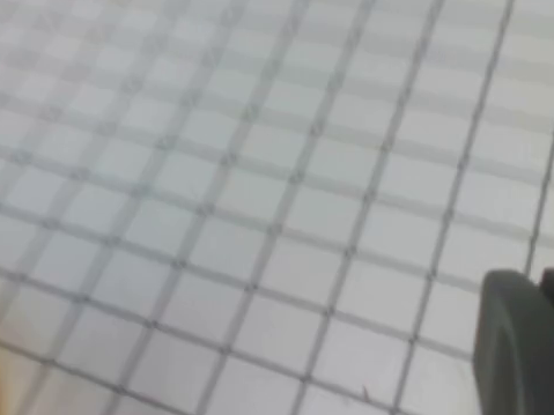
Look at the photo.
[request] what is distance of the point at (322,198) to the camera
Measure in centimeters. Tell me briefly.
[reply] The depth is 48.2 cm.
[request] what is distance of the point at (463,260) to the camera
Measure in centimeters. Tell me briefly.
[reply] The depth is 43.8 cm.
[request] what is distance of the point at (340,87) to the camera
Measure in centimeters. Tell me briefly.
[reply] The depth is 54.1 cm.
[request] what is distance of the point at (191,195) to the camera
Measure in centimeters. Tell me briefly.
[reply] The depth is 51.3 cm.
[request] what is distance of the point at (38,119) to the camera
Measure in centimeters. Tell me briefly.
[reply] The depth is 58.2 cm.
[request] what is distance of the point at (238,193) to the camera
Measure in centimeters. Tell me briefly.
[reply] The depth is 50.3 cm.
